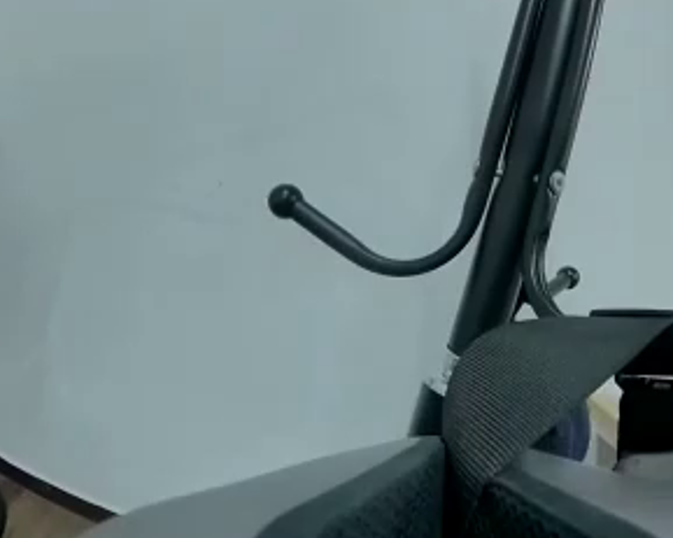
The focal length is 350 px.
pixel of the black coat rack: (543, 119)
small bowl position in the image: Can't see any small bowl.
